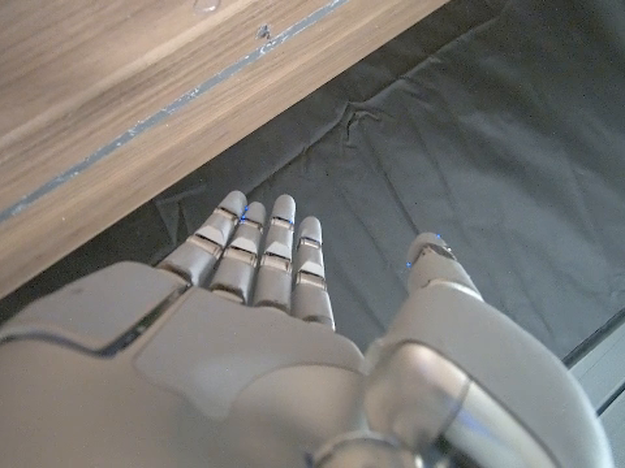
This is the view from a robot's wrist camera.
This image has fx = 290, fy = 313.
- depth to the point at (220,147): 48.5 cm.
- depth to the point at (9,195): 21.1 cm.
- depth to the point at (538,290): 70.4 cm.
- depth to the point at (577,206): 71.1 cm.
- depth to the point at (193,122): 32.0 cm.
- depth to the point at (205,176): 51.6 cm.
